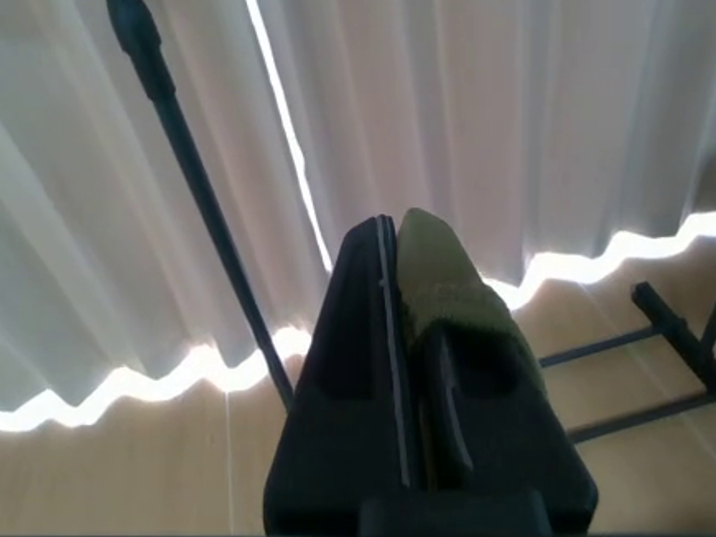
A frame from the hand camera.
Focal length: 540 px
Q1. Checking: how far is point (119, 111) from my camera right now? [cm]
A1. Roughly 75.8 centimeters from the viewpoint.

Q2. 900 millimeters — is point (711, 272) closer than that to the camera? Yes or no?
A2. no

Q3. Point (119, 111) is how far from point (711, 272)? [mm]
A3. Straight line: 1175 millimeters.

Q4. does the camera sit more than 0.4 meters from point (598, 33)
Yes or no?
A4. yes

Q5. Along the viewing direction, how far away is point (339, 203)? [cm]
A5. The depth is 96.4 centimeters.

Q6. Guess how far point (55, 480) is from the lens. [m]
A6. Roughly 1.078 meters.

